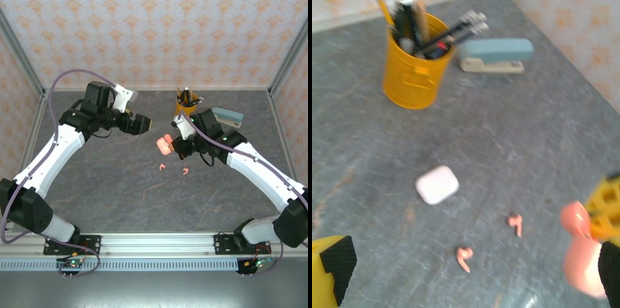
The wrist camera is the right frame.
Between the stapler at pixel (496, 54) and the closed white case at pixel (437, 184), the one that comes first in depth is the closed white case.
Comparing the spot at pixel (557, 178) with the spot at pixel (384, 235), the nearer to the camera is the spot at pixel (384, 235).
Taking depth into account, the stapler at pixel (496, 54) and the yellow pen cup at pixel (413, 70) are 8 inches apart.
